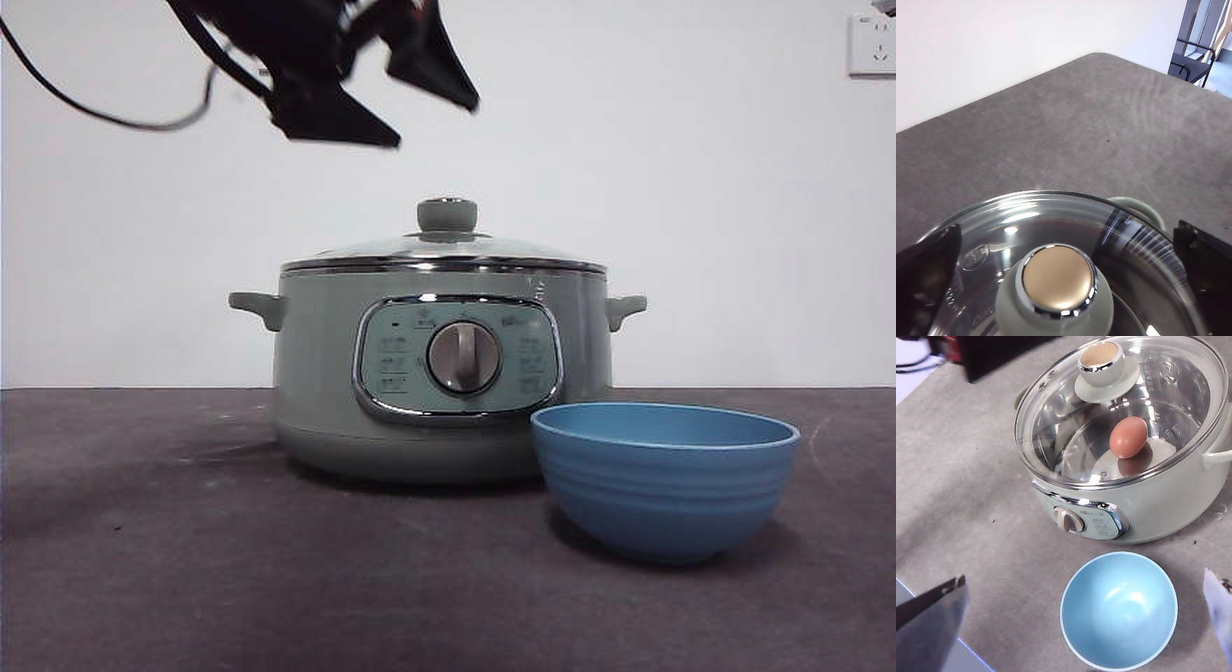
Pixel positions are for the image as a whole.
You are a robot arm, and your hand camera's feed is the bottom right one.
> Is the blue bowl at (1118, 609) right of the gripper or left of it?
The answer is right.
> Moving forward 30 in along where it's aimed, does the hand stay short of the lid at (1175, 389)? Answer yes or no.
No
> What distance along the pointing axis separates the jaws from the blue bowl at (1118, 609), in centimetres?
About 21.1 cm.
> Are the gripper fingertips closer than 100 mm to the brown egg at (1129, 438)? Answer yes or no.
No
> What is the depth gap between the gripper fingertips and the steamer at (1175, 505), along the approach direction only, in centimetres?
Still 22.4 cm.
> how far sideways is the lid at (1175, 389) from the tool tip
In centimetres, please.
About 10.6 cm right, I think.
